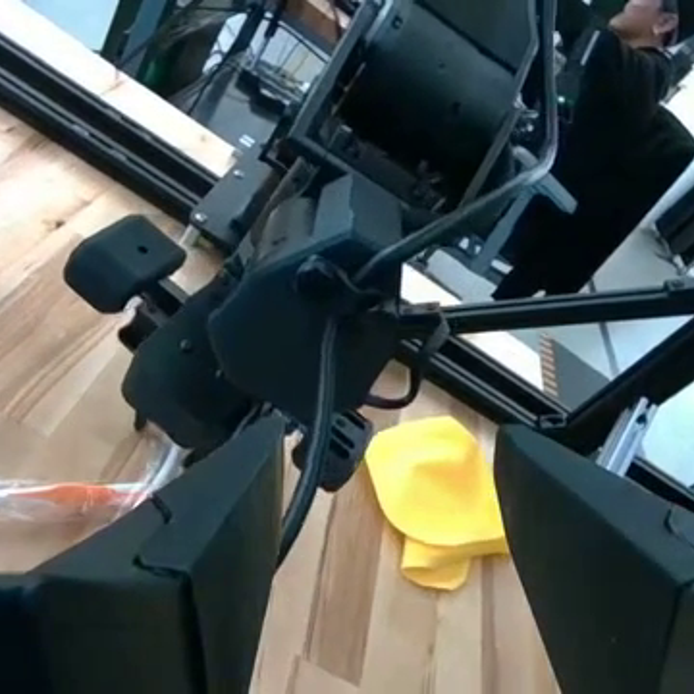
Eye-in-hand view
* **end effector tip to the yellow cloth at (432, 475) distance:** 36.8 cm
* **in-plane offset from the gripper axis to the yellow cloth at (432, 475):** right 6.1 cm and down 18.9 cm
